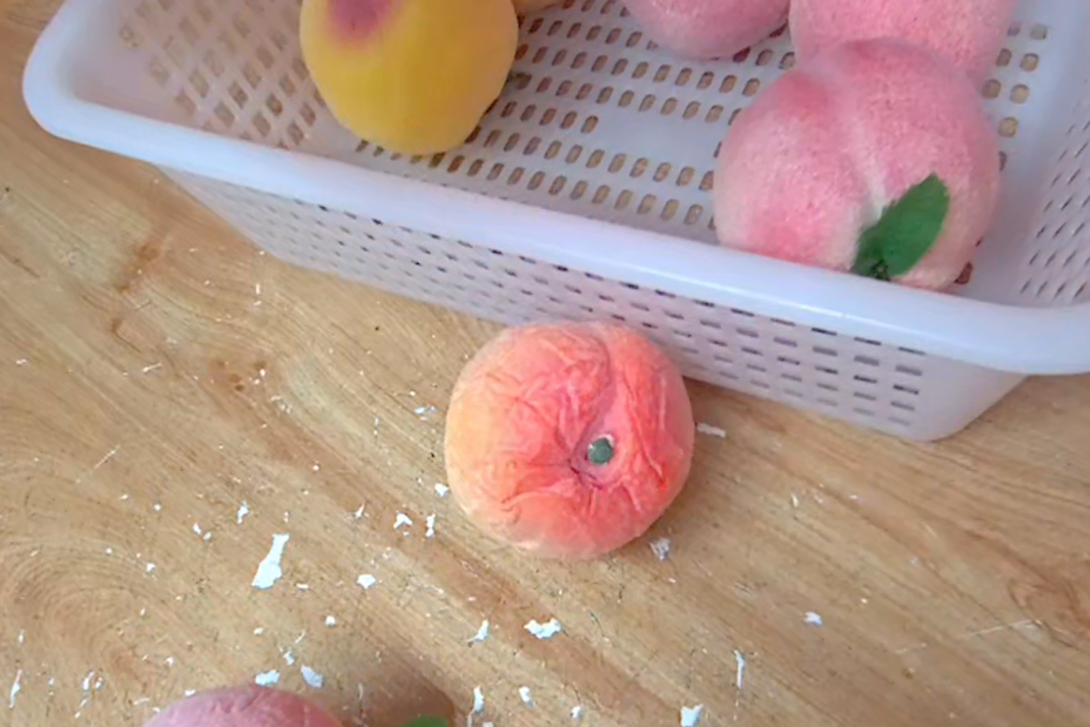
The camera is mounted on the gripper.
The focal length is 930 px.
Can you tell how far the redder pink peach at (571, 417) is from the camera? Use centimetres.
25.0 cm
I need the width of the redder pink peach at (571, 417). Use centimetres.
7.0 cm
